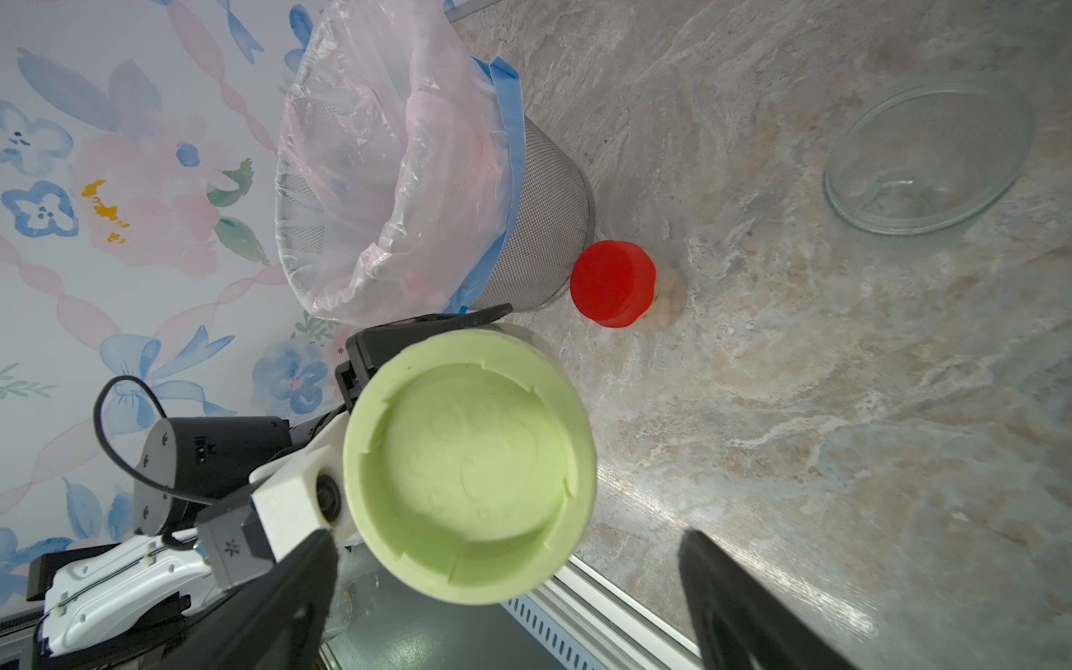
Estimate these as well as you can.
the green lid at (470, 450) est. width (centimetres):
7.4
